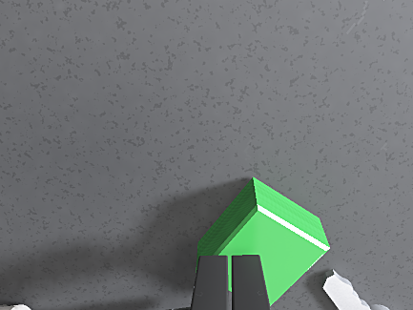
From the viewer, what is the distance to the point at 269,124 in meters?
0.11

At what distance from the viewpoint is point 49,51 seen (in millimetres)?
106

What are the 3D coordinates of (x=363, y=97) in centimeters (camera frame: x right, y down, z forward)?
(4.1, -1.5, 10.9)

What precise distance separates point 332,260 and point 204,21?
0.274 feet

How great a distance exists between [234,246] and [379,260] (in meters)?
0.05

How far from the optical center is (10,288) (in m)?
0.14

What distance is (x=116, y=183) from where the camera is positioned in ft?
0.40

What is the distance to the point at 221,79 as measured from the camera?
108mm

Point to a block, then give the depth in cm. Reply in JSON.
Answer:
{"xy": [267, 235], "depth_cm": 10.9}

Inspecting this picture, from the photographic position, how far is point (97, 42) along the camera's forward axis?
0.343 ft

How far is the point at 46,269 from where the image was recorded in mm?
137

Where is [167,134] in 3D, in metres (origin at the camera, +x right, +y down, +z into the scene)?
(-0.010, -0.005, 0.115)

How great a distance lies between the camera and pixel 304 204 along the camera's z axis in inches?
4.87

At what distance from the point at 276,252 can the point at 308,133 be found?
34 mm
